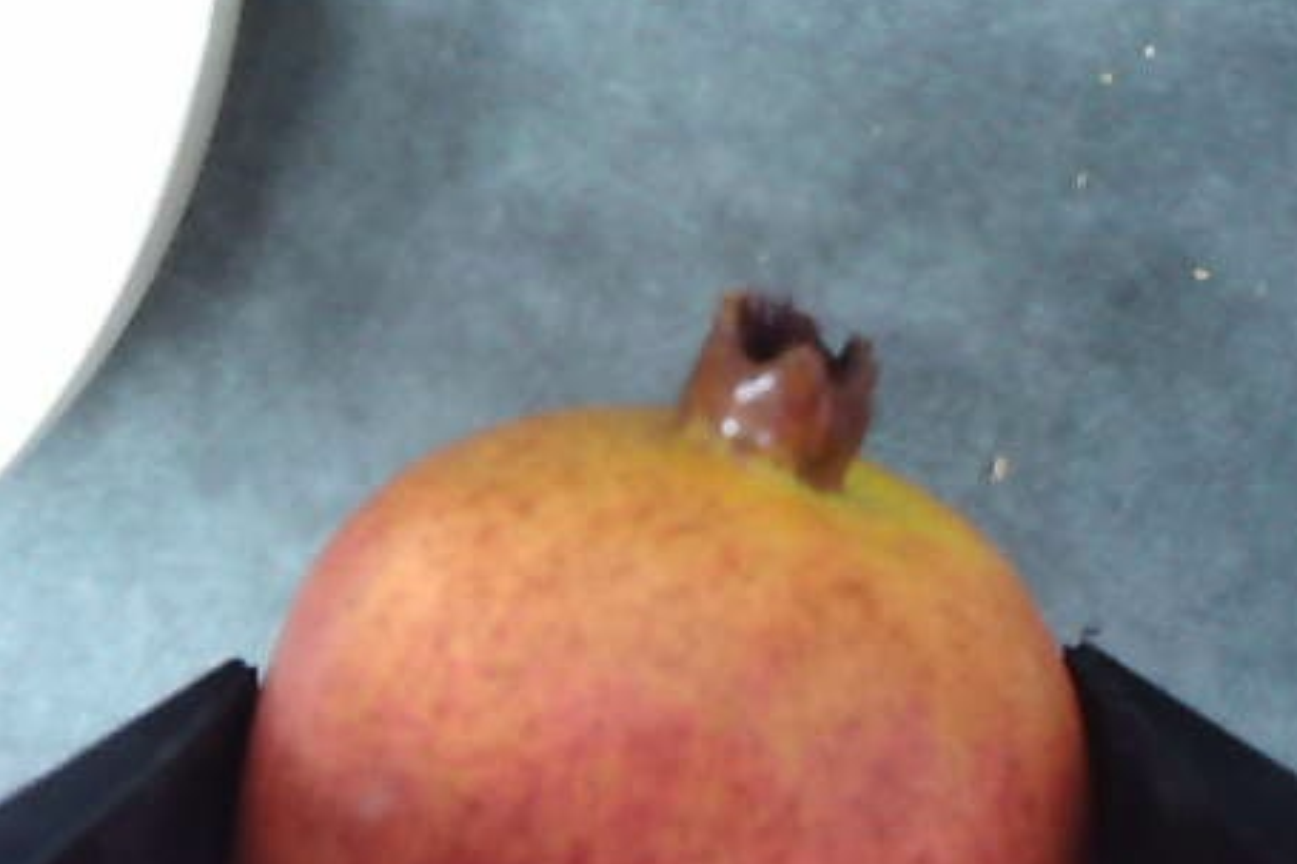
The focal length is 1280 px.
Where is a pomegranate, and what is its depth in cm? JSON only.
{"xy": [662, 708], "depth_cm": 8.8}
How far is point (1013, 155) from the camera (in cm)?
14.0
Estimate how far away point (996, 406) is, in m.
0.144
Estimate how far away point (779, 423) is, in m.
0.103
